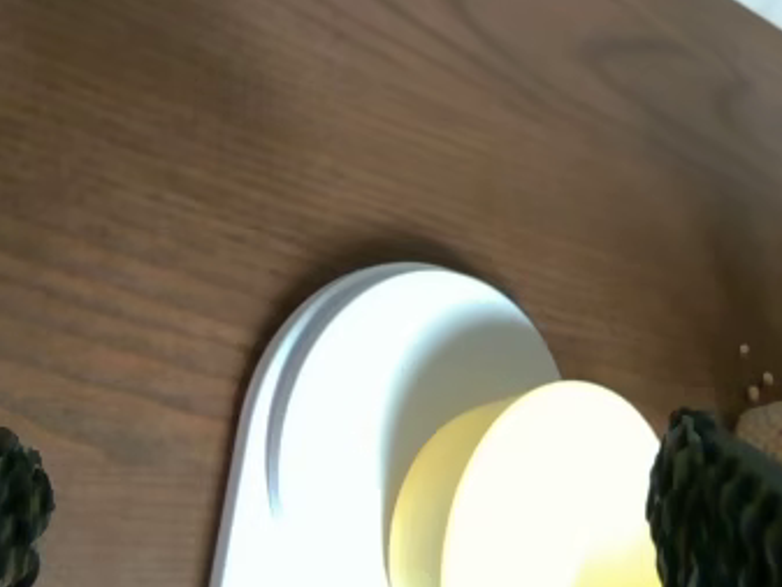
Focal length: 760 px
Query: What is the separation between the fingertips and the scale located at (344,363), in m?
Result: 0.178 m.
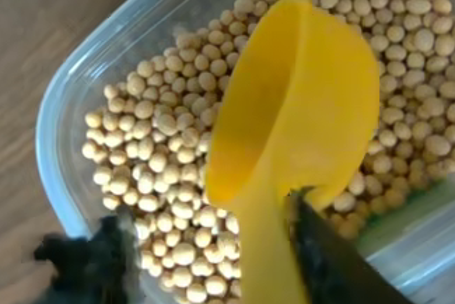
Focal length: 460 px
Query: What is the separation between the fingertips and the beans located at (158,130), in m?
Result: 0.076 m.
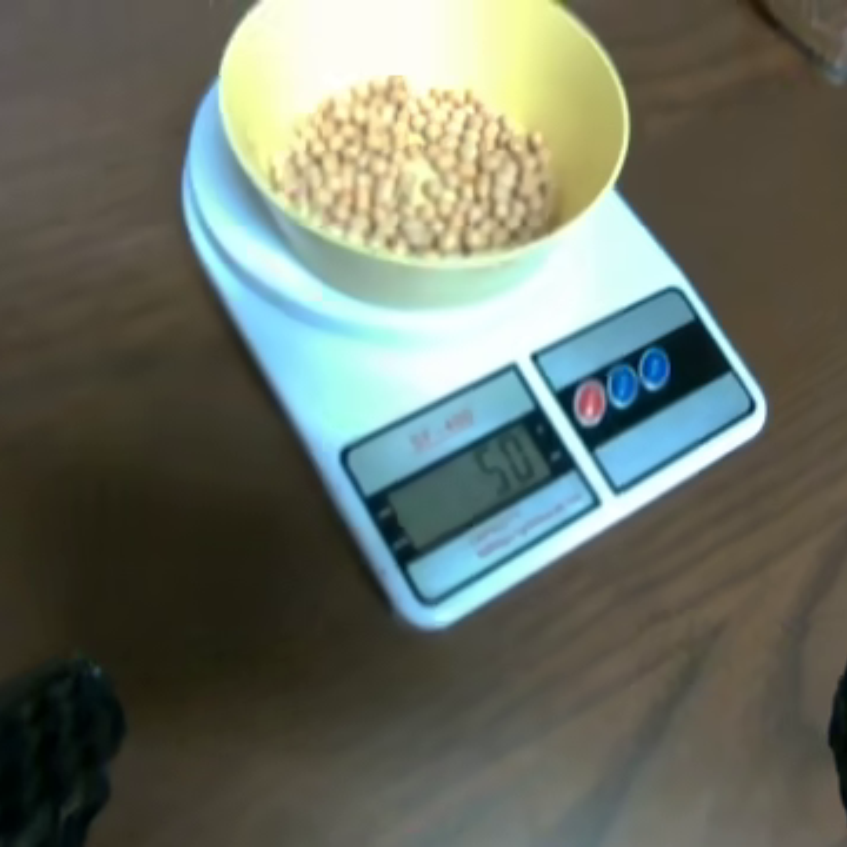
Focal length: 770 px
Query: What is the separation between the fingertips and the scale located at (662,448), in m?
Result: 0.181 m.
